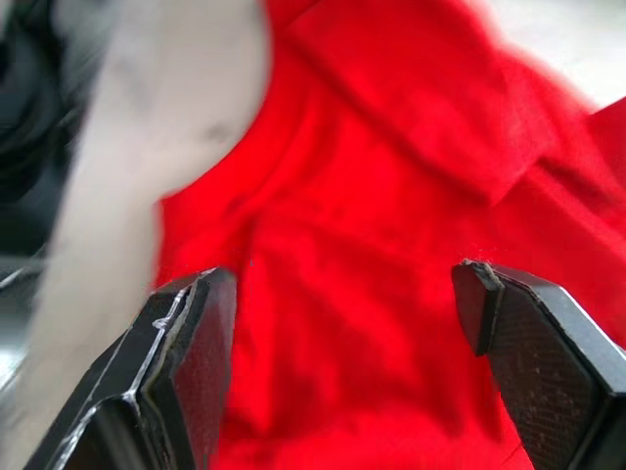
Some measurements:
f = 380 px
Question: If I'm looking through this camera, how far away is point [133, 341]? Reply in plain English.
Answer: Point [133, 341] sits about 2.5 inches away.

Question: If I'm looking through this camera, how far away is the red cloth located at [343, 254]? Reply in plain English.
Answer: The red cloth located at [343, 254] sits about 6.2 inches away.

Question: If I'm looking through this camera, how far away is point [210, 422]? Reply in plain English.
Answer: Point [210, 422] sits about 2.9 inches away.

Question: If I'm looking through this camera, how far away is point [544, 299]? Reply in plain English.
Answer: Point [544, 299] sits about 2.8 inches away.

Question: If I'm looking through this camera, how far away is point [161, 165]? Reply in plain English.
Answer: Point [161, 165] sits about 6.2 inches away.

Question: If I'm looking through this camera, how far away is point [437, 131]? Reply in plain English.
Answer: Point [437, 131] sits about 7.2 inches away.

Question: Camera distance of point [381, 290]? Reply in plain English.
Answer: I'd say 6.0 inches.

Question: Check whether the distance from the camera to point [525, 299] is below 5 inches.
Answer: Yes.

